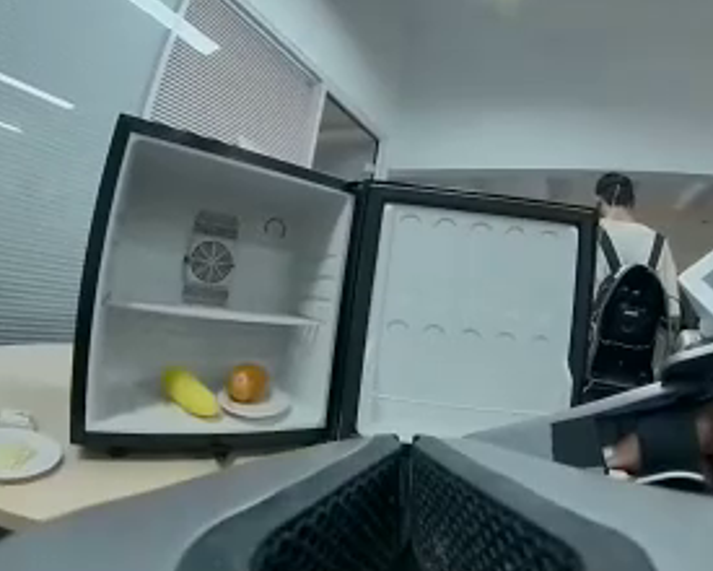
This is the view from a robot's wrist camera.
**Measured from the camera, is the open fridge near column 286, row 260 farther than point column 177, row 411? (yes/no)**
Yes

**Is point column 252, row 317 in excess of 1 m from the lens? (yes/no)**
No

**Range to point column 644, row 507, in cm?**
Depth: 6.0 cm.

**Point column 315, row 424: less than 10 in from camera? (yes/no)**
No

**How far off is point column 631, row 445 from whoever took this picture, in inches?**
Estimated at 4.7 in.

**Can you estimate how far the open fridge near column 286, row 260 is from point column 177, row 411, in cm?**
About 37.1 cm, straight-line.

